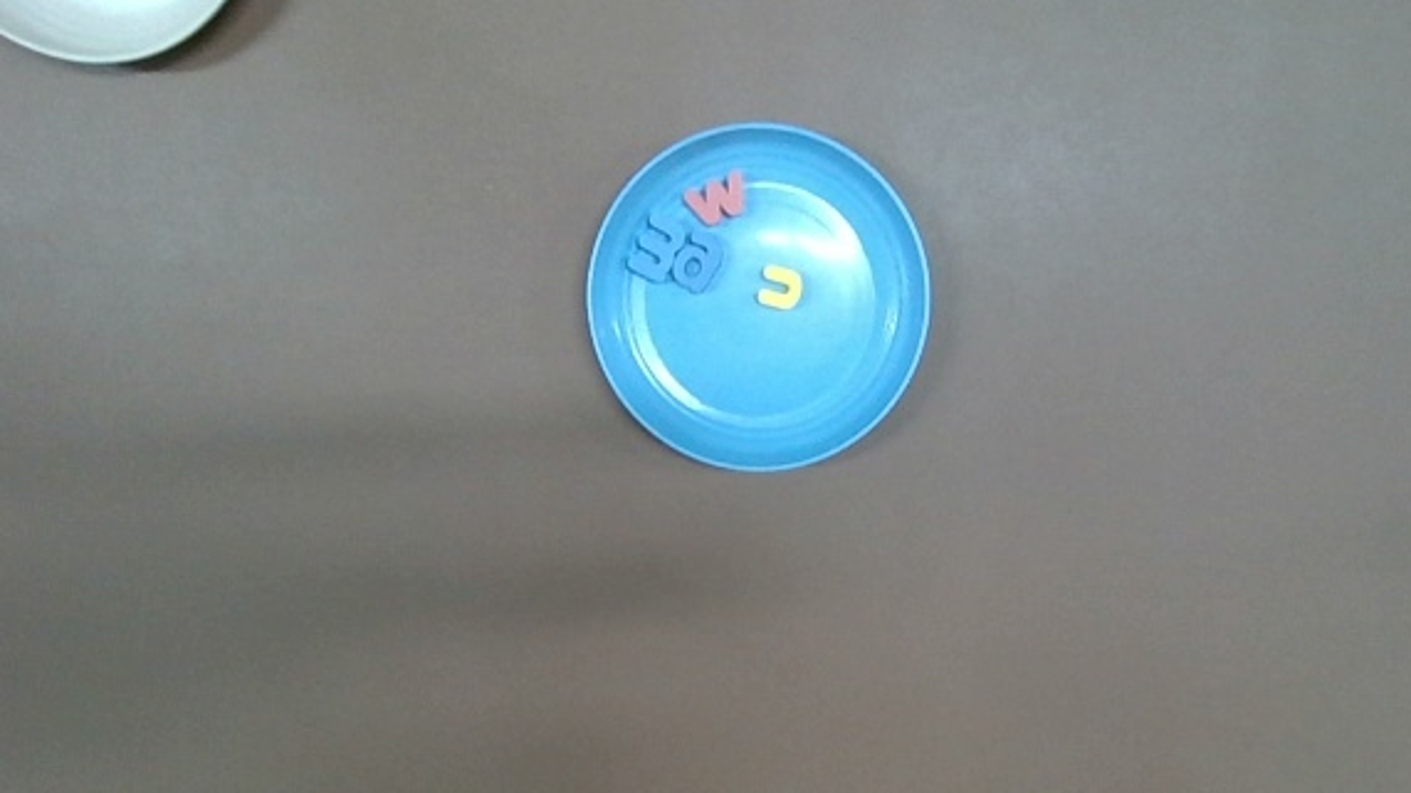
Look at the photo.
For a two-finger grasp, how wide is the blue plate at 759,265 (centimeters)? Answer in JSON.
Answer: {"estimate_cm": 19.5}
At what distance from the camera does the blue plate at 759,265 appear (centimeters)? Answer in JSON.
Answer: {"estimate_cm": 56.5}
